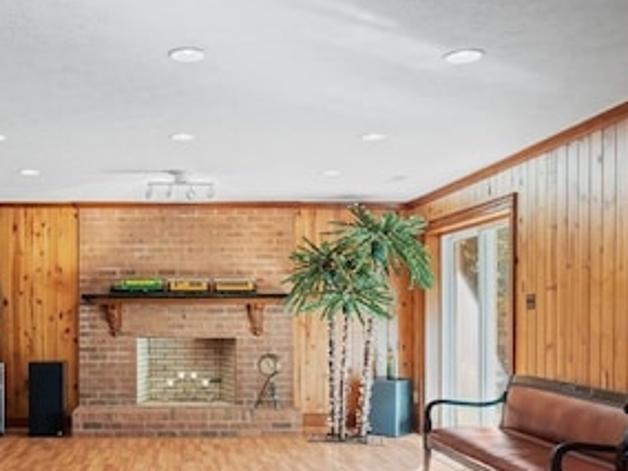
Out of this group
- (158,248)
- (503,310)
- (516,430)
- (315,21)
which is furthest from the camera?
(158,248)

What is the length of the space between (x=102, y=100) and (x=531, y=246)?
3.12 m

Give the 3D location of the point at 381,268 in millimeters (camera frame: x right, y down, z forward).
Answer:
(556, 312, 6471)

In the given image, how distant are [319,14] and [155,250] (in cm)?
474

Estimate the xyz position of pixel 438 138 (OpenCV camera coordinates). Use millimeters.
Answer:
(756, -596, 4872)

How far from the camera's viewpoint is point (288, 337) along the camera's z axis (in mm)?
7262

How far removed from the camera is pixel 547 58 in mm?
3483

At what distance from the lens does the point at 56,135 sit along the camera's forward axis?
4421 mm

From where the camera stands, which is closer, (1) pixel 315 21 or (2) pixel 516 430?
(1) pixel 315 21

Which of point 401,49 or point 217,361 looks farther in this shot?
point 217,361

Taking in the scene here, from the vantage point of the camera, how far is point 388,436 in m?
6.73

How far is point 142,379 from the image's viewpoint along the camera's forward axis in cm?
706

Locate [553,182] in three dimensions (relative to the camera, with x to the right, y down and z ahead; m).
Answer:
(1.50, -0.31, 5.03)

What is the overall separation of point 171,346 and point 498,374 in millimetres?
3160

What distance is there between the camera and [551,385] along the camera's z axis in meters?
4.76

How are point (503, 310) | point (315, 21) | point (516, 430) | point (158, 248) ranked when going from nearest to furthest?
point (315, 21) → point (516, 430) → point (503, 310) → point (158, 248)

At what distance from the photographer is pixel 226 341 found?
7.24m

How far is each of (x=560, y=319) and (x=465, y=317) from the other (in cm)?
201

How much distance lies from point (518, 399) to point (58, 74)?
355cm

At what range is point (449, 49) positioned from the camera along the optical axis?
3291 mm

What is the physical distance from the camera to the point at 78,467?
16.6ft

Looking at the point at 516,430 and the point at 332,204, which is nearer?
the point at 516,430

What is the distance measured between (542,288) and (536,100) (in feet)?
4.94
